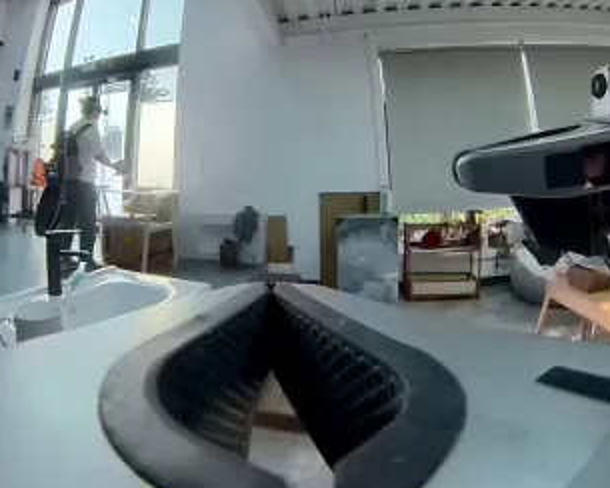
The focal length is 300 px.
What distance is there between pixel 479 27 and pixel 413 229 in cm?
250.8

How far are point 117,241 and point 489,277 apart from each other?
399.4 centimetres

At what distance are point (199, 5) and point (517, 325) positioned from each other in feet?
16.349

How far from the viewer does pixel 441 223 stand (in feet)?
11.031

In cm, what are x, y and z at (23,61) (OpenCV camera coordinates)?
(-538.4, -302.3, 355.0)

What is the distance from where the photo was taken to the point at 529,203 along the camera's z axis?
0.619 feet

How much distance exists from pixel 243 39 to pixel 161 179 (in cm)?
220.0

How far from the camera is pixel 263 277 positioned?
122.48 inches

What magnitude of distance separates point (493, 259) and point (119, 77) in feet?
18.470

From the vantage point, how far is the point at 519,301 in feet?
9.175

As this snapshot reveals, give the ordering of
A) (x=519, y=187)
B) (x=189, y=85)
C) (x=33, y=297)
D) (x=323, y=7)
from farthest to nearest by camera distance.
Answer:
(x=189, y=85)
(x=323, y=7)
(x=33, y=297)
(x=519, y=187)

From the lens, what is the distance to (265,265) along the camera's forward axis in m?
3.474

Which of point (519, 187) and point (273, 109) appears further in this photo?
point (273, 109)

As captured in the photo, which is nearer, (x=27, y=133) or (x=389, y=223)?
(x=389, y=223)

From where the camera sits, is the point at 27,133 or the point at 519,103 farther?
the point at 27,133

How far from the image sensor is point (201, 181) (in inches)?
135.76

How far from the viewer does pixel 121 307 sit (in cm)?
95.8

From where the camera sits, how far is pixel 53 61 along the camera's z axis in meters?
3.840

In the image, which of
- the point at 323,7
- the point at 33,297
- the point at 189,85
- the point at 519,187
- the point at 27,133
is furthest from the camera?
the point at 27,133

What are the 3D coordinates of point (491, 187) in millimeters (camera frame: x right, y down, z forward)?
(119, -29, 181)

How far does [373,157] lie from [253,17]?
6.425ft

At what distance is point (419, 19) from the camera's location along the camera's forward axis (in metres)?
2.696

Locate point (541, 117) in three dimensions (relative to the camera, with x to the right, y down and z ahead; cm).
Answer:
(292.7, -129.3, 303.8)
